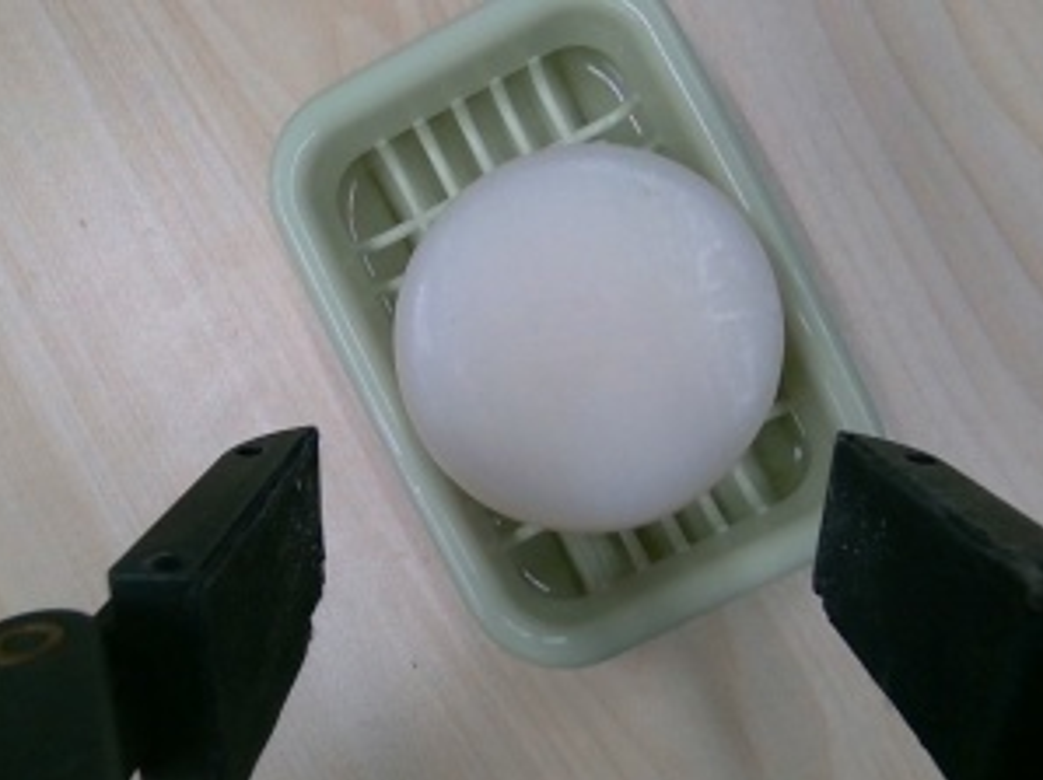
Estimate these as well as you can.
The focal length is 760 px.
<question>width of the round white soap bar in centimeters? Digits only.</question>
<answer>6.2</answer>
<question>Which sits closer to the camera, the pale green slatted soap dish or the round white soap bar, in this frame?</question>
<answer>round white soap bar</answer>
